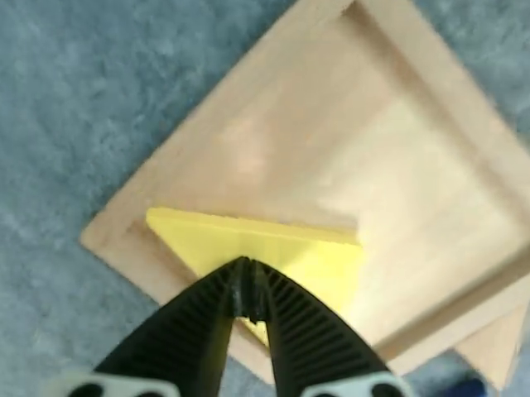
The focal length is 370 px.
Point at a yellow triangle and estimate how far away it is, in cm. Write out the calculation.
Location: (281, 247)
Edge pixels: (145, 221), (357, 277)
Size in pixels = √((357 - 145)² + (277 - 221)²) = 219 px
Physical size ≈ 7.2 cm
Distance = focal length · physical size / size in pixels = 370 · 7.2 / 219 = 12.2 cm
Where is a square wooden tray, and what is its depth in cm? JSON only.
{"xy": [414, 158], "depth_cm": 11.7}
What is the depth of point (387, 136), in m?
0.114
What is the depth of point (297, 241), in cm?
12.1
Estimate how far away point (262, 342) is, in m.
0.142
